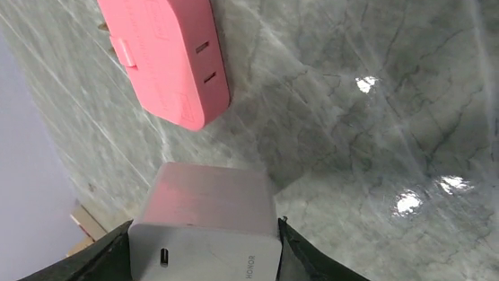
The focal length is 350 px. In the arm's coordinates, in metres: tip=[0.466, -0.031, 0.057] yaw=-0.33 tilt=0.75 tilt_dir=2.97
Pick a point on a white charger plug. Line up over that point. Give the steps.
White charger plug: pixel (203, 234)
Where the gripper would land: (254, 182)
Gap right in the picture ≈ 0.009 m, ignoring height (the point only appears left of the landing spot because of the viewpoint)
Gap up in the picture ≈ 0.022 m, ignoring height (the point only appears below the landing spot because of the viewpoint)
Picture right, in the arm's axes = (cos(yaw), sin(yaw)) = (cos(-0.33), sin(-0.33)) = (0.946, -0.324)
Picture up, in the arm's axes = (-sin(yaw), cos(yaw)) = (0.324, 0.946)
Move = gap right · picture right + gap up · picture up = 0.009 · (0.946, -0.324) + 0.022 · (0.324, 0.946) = (0.016, 0.018) m
New position = tip + move = (0.466, -0.031) + (0.016, 0.018) = (0.482, -0.013) m
Length of the move = √(0.016² + 0.018²) = 0.024 m
Lined up already (within 0.02 m)? 0.024 ≥ 0.02, so no
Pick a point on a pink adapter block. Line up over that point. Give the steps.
Pink adapter block: pixel (156, 11)
Where the gripper would land: (254, 182)
Gap right in the picture ≈ -0.044 m
Gap up in the picture ≈ 0.067 m
Picture right, in the arm's axes = (cos(yaw), sin(yaw)) = (cos(-0.33), sin(-0.33)) = (0.946, -0.324)
Picture up, in the arm's axes = (-sin(yaw), cos(yaw)) = (0.324, 0.946)
Move = gap right · picture right + gap up · picture up = -0.044 · (0.946, -0.324) + 0.067 · (0.324, 0.946) = (-0.020, 0.078) m
New position = tip + move = (0.466, -0.031) + (-0.020, 0.078) = (0.446, 0.047) m
Length of the move = √((-0.020)² + 0.078²) = 0.081 m
Lined up already (within 0.02 m)? 0.081 ≥ 0.02, so no
